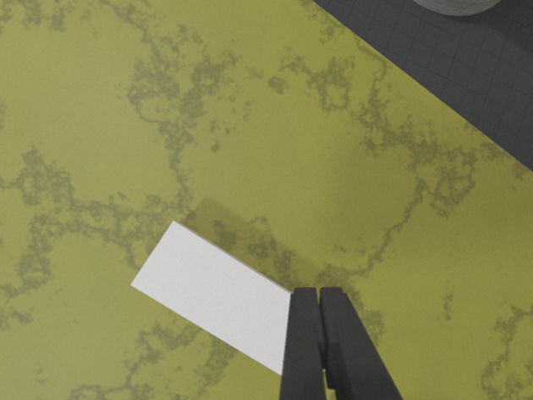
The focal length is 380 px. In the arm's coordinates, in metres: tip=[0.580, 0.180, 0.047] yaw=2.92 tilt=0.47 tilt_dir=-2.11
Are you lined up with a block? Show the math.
Block: at (218, 294)
Spot straight below the gripper: (273, 274)
Error right in the image ≈ -0.028 m
Error up in the image ≈ -0.005 m
Image right, in the arm's axes = (cos(yaw), sin(yaw)) = (cos(2.92), sin(2.92)) = (-0.976, 0.220)
Image up, in the arm's axes = (-sin(yaw), cos(yaw)) = (-0.220, -0.976)
Move = error right · image right + error up · image up = -0.028 · (-0.976, 0.220) + (-0.005) · (-0.220, -0.976) = (0.028, -0.001) m
Target = tip + move = (0.580, 0.180) + (0.028, -0.001) = (0.608, 0.179) m
Distance to move = √(0.028² + (-0.001)²) = 0.028 m
Lined up (within 0.02 m)? 0.028 ≥ 0.02, so no
